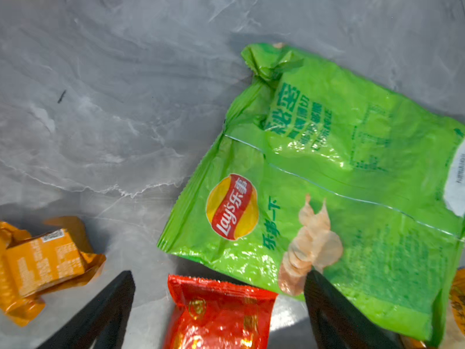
- If objects were handed over in order from the top of the image to the bottom, which of the small orange packet at pixel (x=23, y=267) or the green packet at pixel (x=321, y=133) would be handed over first?
= the green packet
- If the robot must leave behind whichever item appears nearer the bottom of the photo, which of the green packet at pixel (x=321, y=133) or the red packet at pixel (x=222, y=313) does it take?
= the green packet
- If this photo were printed on thin paper and viewed through the back against a light, would the red packet at pixel (x=222, y=313) appear to the right or left of the green packet at pixel (x=321, y=133)?
= right
- In a Ken Burns effect going from the small orange packet at pixel (x=23, y=267) to the green packet at pixel (x=321, y=133), does the view drift right or left?
= right
- Imagine a barrier running down the left edge of the frame. Which would be nearer to it sideways, the red packet at pixel (x=222, y=313) or the small orange packet at pixel (x=23, y=267)?
= the small orange packet
